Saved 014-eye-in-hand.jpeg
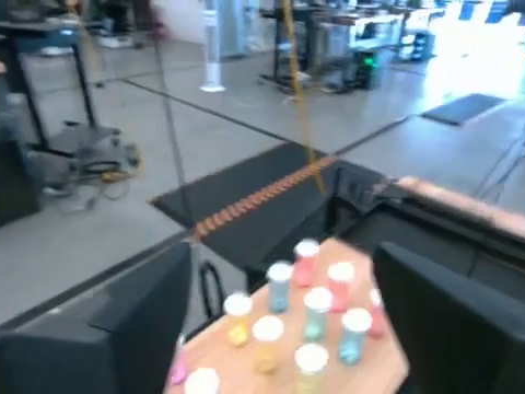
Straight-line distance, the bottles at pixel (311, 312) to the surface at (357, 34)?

Measured in 3D, the distance from the bottles at pixel (311, 312) to the surface at (357, 34) is 5.46 m.

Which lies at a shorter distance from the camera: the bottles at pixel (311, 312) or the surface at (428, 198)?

Of the bottles at pixel (311, 312) and the surface at (428, 198), the shallower in depth is the bottles at pixel (311, 312).

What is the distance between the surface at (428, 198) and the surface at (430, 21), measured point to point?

A string stretched from the surface at (428, 198) to the surface at (430, 21) would measure 5.48 m.

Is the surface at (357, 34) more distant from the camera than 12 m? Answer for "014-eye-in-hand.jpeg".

no

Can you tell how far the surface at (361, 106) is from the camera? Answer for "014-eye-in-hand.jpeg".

The distance between the lens and the surface at (361, 106) is 4.29 m.

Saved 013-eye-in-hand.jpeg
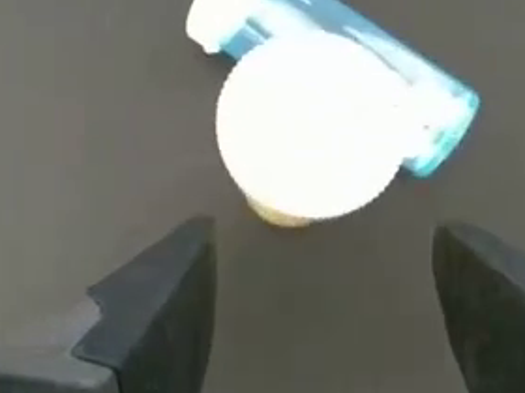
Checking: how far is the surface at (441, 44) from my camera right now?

The distance from the camera to the surface at (441, 44) is 0.15 m.

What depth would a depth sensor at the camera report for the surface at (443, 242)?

The distance from the camera to the surface at (443, 242) comes out to 0.10 m.

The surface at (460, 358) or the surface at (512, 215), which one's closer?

Of the surface at (512, 215) and the surface at (460, 358), nearest the camera position is the surface at (460, 358).

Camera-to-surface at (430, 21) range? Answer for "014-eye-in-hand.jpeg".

The surface at (430, 21) lies at roughly 5.15 m from the camera.

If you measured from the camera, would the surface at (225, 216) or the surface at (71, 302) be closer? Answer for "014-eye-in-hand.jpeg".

Of the surface at (225, 216) and the surface at (71, 302), the camera is closer to the surface at (71, 302).

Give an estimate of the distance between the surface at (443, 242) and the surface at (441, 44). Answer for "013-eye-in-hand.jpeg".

The straight-line distance between the surface at (443, 242) and the surface at (441, 44) is 0.07 m.

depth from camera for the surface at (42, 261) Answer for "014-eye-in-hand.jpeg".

The surface at (42, 261) is at a depth of 1.83 m.

